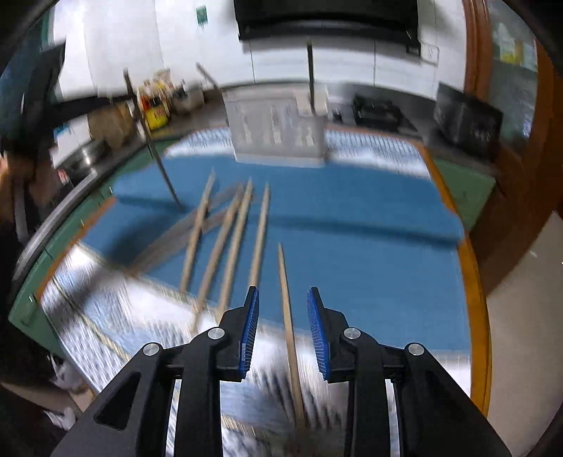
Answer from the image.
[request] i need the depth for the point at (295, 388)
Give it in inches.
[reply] 6.1
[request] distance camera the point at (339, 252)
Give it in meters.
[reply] 0.257
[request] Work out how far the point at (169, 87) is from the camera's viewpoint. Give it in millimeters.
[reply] 1026
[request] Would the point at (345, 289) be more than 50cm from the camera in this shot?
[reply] no
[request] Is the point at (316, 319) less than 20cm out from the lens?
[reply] yes
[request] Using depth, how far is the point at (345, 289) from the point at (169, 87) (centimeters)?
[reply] 155.0
